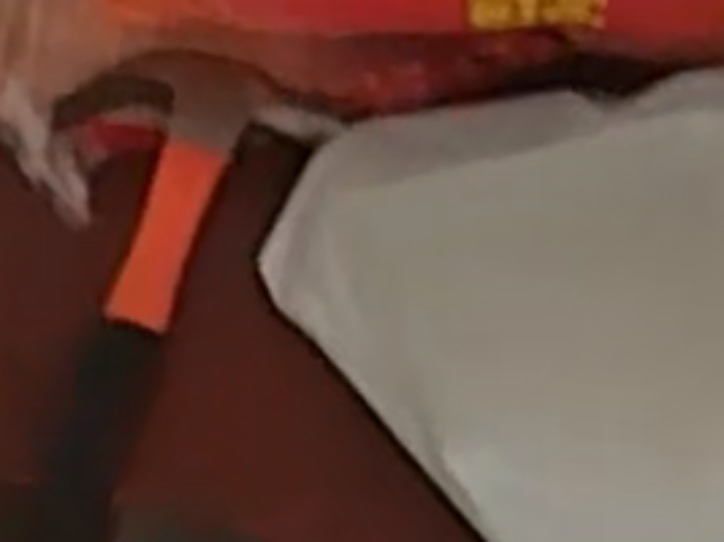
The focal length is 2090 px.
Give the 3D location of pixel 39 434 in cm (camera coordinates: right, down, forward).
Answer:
(-10.9, 5.6, 70.7)

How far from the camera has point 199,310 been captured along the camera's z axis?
0.709 m

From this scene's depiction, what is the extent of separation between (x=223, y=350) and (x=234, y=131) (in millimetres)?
84

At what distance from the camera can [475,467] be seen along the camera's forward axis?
0.582 metres

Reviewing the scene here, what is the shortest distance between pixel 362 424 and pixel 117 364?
88 millimetres

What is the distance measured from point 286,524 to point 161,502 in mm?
45

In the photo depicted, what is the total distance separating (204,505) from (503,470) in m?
0.152

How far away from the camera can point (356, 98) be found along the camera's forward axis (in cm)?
74.2

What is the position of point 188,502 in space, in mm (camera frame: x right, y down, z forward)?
(-58, 78, 697)

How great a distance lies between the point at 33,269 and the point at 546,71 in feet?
0.629

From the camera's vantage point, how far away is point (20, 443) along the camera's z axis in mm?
706

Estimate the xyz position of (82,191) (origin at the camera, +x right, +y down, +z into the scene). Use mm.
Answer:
(-98, -28, 734)

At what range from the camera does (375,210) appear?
2.100 ft

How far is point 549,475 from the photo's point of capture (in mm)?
561

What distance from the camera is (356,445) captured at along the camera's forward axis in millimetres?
685

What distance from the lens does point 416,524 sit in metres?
0.675

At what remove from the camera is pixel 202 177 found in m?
0.724
